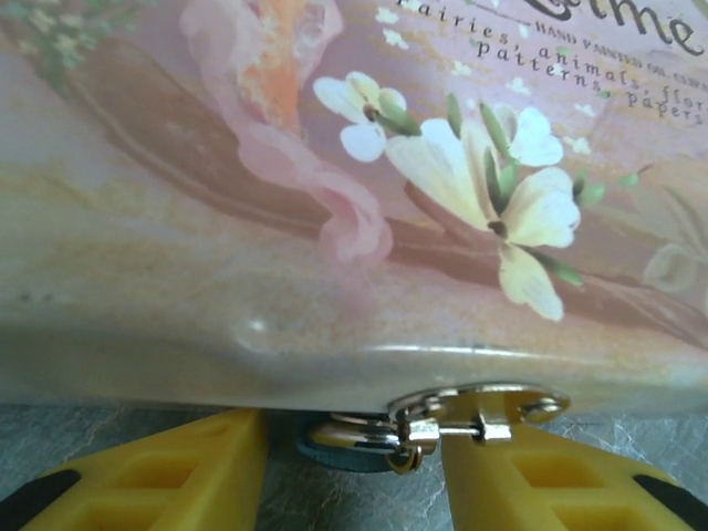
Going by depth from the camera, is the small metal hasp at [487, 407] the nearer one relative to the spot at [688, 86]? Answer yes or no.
yes
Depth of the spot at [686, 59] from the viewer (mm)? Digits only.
84
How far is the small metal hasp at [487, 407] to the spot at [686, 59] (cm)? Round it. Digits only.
8
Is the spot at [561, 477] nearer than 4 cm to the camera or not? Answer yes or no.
no
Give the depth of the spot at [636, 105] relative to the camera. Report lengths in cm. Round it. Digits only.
7
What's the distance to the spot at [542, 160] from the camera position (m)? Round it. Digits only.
0.06
